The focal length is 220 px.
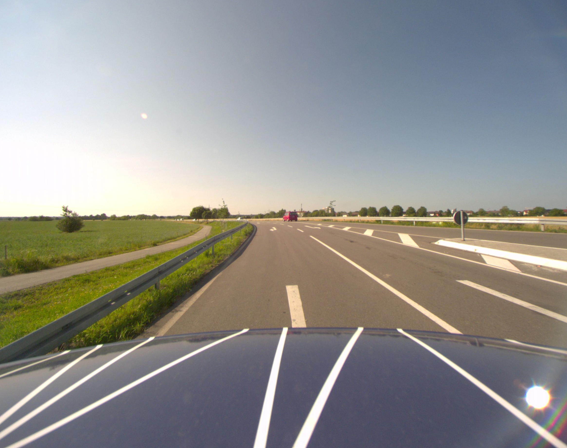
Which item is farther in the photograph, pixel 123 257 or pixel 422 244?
pixel 123 257

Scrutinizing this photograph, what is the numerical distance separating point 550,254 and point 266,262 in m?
8.66

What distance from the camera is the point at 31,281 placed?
8972 millimetres

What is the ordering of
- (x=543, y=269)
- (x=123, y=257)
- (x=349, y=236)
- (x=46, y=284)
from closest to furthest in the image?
(x=543, y=269)
(x=46, y=284)
(x=349, y=236)
(x=123, y=257)

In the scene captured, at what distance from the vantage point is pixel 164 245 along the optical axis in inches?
974

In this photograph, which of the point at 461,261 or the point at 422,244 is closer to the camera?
the point at 461,261

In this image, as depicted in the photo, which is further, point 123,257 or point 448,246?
point 123,257

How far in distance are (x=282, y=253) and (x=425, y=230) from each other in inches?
490

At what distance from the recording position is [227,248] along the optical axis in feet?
33.4

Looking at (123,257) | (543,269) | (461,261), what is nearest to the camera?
(543,269)

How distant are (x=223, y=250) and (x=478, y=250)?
963cm

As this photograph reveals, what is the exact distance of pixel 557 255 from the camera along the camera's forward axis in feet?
21.2

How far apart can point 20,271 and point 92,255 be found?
5.32m

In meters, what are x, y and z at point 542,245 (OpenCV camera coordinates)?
(10.43, 0.84, 8.84)

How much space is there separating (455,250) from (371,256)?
340 cm

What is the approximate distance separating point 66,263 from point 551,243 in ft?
78.8

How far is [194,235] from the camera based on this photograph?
135 ft

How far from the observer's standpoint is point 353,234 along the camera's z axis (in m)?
14.9

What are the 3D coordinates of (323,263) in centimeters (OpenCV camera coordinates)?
(132, 127, 733)

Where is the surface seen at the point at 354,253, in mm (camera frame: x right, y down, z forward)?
(2784, 1146, 8711)

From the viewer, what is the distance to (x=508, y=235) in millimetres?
11952

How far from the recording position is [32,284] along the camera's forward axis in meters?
8.42

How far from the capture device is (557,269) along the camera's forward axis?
5.31 m
